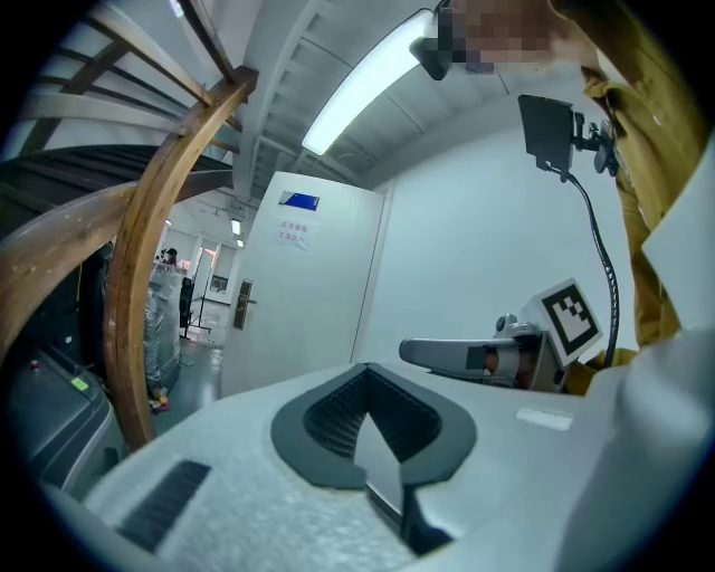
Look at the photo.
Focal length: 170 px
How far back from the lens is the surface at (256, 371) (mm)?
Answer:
Around 977 millimeters.
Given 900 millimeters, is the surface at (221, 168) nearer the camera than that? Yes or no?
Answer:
no
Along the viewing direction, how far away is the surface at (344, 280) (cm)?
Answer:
Its depth is about 111.9 centimeters.
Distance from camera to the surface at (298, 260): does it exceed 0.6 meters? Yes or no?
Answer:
yes
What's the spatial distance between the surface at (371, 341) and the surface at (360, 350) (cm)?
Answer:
Somewhere around 11.7 centimeters.
